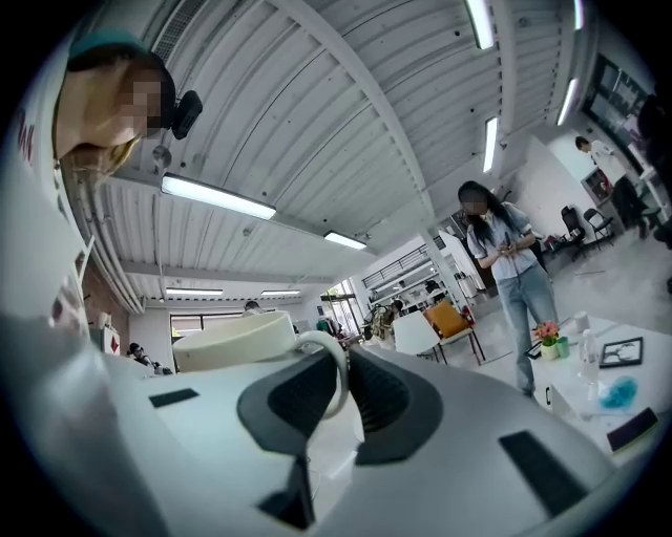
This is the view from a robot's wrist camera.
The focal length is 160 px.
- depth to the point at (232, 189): 163cm
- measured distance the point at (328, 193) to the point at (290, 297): 452cm
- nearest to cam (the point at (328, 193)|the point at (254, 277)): the point at (328, 193)
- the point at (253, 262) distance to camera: 322cm
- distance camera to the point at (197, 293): 268cm
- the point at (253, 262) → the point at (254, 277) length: 56cm
